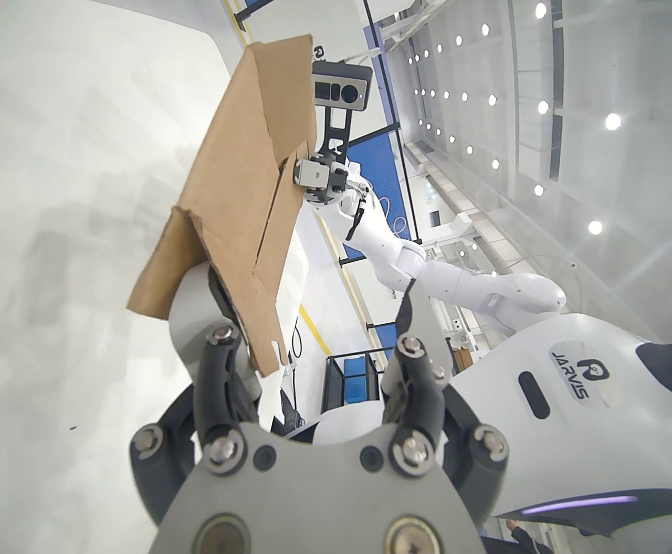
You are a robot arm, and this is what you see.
Q: Find the real distance, not the image one, between pixel x=392, y=133 and pixel x=129, y=241.
A: about 3074 millimetres
Q: Find the real distance, not the image one, between pixel x=68, y=350 and pixel x=451, y=42.
A: about 7034 millimetres
Q: Find the real distance, not the image one, between pixel x=582, y=101 and pixel x=360, y=432.
A: about 4750 millimetres
Q: Which of pixel x=348, y=421 and pixel x=582, y=101 is the camera farther from?
A: pixel x=582, y=101
